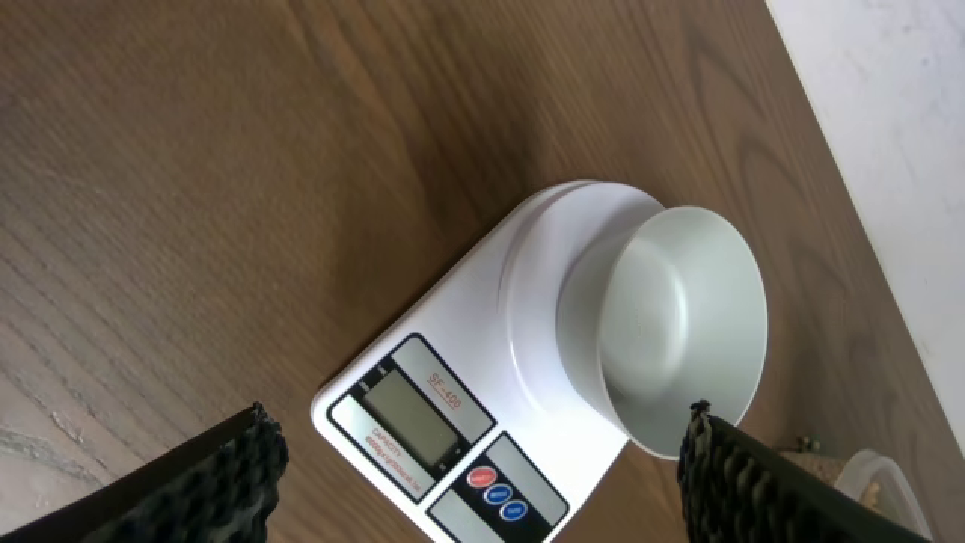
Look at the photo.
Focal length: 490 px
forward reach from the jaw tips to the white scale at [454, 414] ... 12 centimeters
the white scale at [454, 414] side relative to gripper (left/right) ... left
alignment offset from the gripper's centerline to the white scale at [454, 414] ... left by 2 centimeters, down by 10 centimeters
